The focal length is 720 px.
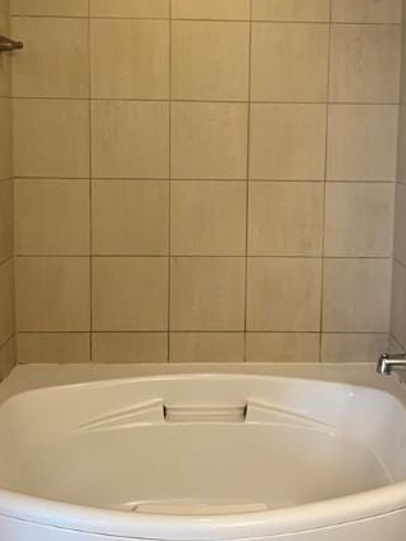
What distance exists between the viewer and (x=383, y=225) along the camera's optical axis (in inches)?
98.5

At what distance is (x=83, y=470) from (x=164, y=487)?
27cm

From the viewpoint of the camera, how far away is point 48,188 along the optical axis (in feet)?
8.13

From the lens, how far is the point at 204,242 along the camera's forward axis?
2.52 metres

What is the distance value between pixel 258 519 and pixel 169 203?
1165mm

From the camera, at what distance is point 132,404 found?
2.43m

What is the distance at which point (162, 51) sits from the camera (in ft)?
7.80

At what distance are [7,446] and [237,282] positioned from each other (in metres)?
0.91

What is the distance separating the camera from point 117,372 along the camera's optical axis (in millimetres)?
2511

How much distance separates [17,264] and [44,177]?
319 millimetres

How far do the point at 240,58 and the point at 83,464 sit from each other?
143cm

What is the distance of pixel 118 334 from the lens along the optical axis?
2.58m

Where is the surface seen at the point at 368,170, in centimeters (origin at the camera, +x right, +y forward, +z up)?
(58, 246, 35)

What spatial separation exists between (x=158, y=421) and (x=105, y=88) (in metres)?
1.13

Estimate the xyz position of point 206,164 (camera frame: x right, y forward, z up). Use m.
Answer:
(0.01, 2.46, 0.37)

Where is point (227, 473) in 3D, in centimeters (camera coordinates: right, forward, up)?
(8, 243, -66)

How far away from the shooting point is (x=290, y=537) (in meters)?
1.67

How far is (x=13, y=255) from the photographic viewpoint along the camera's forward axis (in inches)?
98.8
